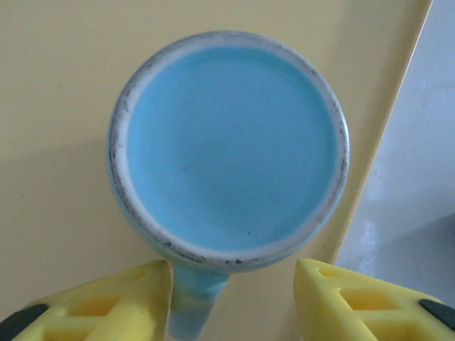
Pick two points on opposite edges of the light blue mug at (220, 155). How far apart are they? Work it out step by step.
Real span ≈ 5.8 cm
Endpoints: (137, 229), (317, 72)
Apparent span = sqrt((317 - 137)^2 + (229 - 72)^2) = 239 px
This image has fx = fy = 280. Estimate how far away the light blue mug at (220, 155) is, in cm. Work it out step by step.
Distance from the camera = focal length * real span / apparent span = 280 * 5.8 / 239 = 6.8 cm
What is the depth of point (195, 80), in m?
0.069
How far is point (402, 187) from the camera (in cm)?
18.2
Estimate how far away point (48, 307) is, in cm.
6.3
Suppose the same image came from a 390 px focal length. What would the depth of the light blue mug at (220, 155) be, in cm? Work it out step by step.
Distance from the camera = focal length * real span / apparent span = 390 * 5.8 / 239 = 9.5 cm
